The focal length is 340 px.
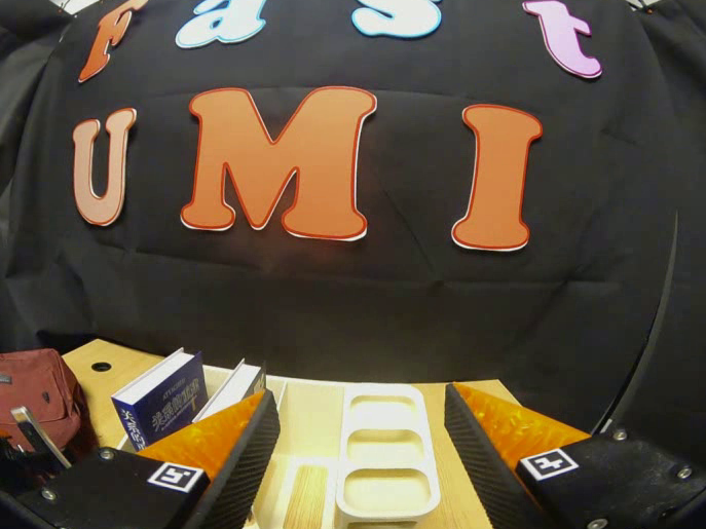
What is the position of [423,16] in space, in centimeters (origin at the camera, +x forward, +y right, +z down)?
(45.9, 14.5, -55.0)

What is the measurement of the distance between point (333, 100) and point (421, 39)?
0.757 ft

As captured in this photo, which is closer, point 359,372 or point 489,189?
point 489,189

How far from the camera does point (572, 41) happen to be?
17.17 inches

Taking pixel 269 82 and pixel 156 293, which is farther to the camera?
pixel 156 293

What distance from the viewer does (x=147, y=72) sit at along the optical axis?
19.76 inches

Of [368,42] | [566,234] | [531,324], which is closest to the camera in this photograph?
[368,42]

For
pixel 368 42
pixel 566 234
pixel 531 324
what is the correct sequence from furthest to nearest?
pixel 531 324 → pixel 566 234 → pixel 368 42

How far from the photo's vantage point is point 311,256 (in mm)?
594

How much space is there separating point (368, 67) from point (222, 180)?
358 mm

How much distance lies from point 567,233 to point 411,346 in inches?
16.62

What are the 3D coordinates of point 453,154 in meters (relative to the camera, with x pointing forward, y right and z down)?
(0.518, 0.175, -0.212)

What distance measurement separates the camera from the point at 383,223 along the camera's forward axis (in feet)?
1.846

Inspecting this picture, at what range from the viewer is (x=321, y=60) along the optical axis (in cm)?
49.4

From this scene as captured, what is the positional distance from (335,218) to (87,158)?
645mm

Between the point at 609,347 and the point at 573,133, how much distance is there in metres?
0.597

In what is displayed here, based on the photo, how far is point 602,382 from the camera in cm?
66.1

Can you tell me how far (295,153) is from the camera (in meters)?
0.530

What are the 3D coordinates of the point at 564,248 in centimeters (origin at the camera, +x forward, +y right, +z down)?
(56.5, 42.8, -3.1)

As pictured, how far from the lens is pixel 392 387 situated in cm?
41.7

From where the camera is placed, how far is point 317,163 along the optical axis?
53.3 centimetres

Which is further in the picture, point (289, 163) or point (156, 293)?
point (156, 293)

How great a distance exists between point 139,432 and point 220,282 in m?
0.424
